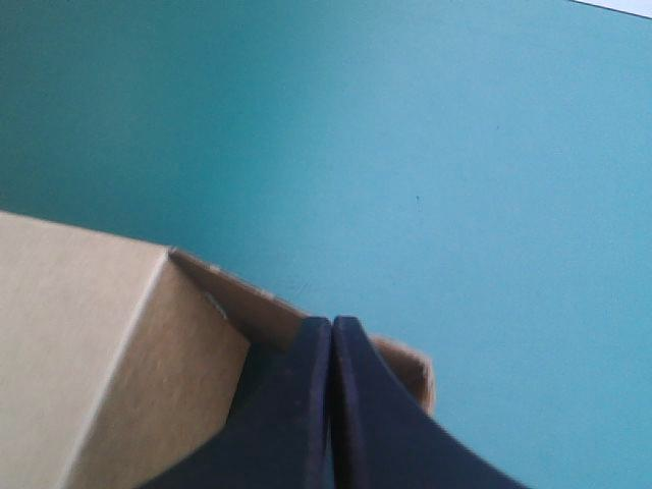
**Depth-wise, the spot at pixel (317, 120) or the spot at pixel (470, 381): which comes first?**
The spot at pixel (470, 381), by the look of it.

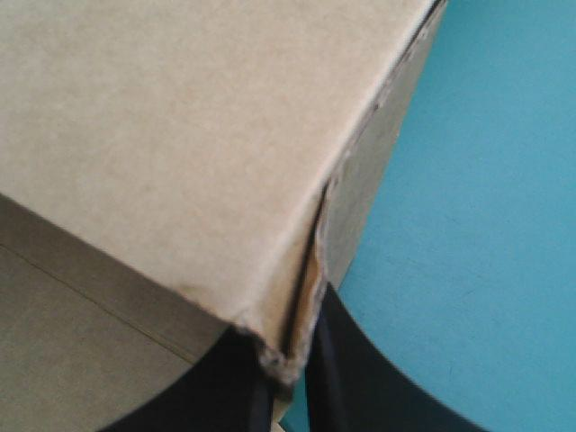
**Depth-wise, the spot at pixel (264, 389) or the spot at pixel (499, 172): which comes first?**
The spot at pixel (264, 389), by the look of it.

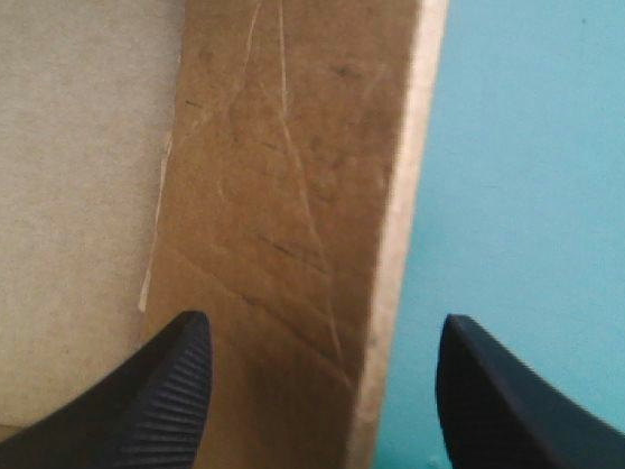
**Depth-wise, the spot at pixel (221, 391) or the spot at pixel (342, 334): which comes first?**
The spot at pixel (342, 334), by the look of it.

